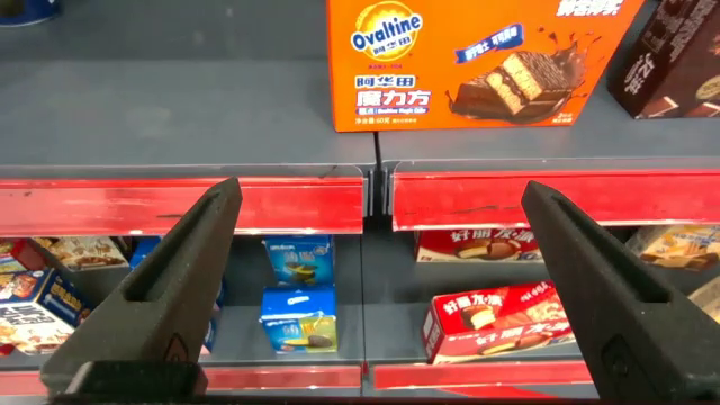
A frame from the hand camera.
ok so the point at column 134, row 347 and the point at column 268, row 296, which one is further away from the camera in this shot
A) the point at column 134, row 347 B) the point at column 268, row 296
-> B)
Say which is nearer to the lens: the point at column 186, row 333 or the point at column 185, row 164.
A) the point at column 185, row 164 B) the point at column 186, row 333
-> B)
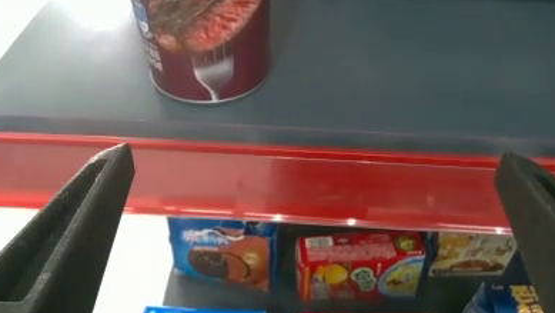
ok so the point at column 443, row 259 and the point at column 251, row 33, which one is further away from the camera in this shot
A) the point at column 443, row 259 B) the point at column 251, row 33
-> A)
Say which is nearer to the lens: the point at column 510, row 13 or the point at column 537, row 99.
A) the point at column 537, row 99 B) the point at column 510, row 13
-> A)
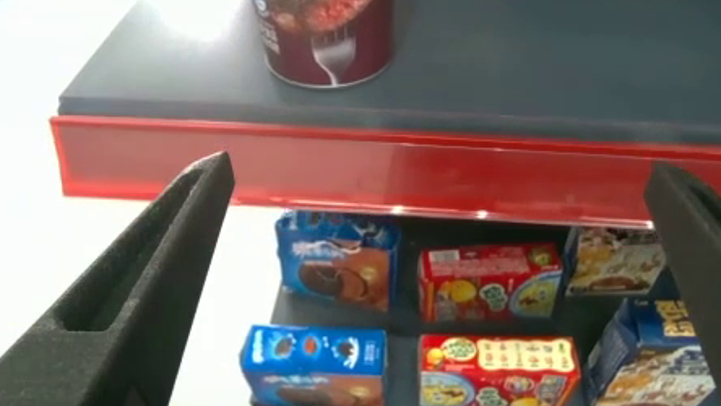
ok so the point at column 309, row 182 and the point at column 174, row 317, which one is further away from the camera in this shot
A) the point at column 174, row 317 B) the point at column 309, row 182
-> B)
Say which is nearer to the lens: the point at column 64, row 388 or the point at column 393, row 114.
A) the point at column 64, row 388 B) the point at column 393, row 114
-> A)
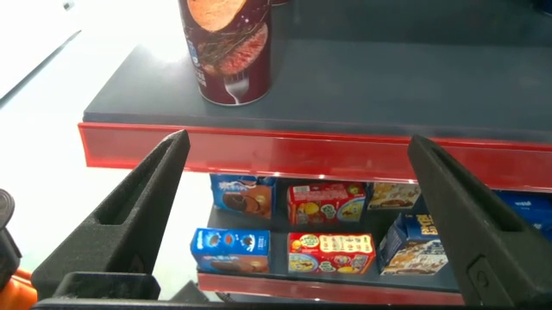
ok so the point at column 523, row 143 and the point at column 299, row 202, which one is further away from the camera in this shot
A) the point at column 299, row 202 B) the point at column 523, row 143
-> A)
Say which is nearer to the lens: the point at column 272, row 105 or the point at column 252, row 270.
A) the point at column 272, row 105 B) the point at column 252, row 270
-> A)
